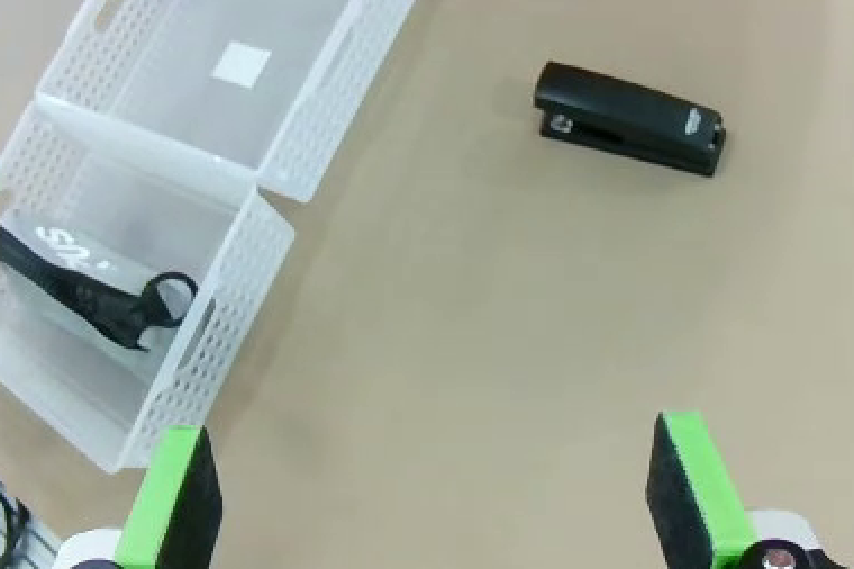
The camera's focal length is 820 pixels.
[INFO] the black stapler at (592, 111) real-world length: 11.6 centimeters
